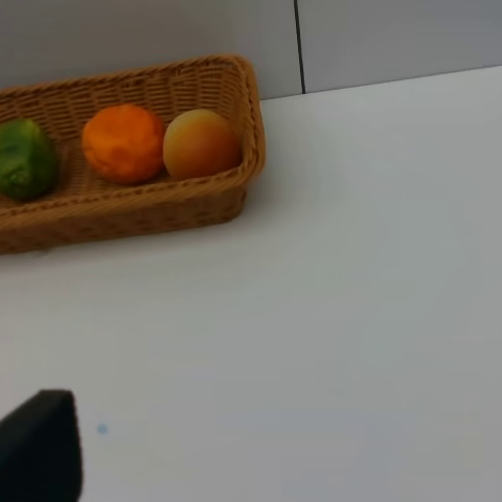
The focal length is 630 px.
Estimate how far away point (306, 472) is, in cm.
39.3
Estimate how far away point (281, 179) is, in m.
0.59
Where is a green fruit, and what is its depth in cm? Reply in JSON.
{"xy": [17, 157], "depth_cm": 54.5}
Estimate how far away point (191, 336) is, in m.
0.48
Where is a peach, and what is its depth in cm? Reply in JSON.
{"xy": [200, 144], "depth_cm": 51.8}
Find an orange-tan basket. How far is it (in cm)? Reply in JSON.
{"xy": [104, 214], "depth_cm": 49.9}
